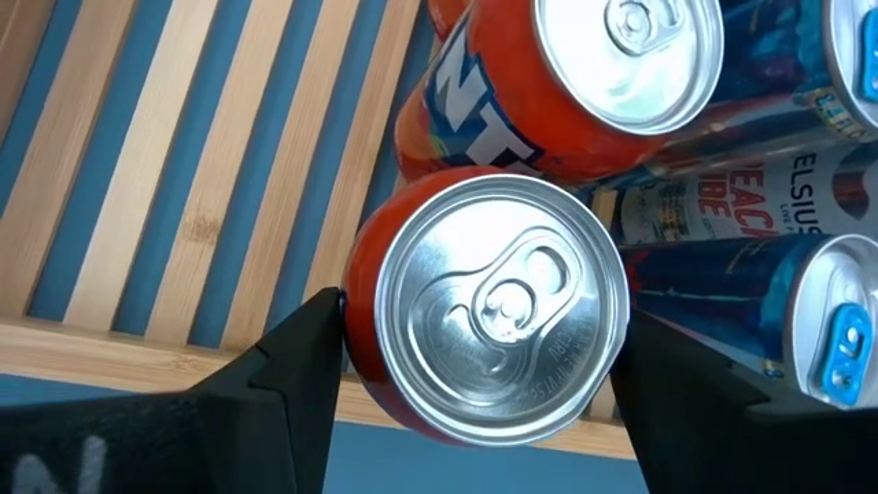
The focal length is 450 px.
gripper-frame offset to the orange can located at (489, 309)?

left: 0.3 cm, up: 1.4 cm, back: 2.0 cm

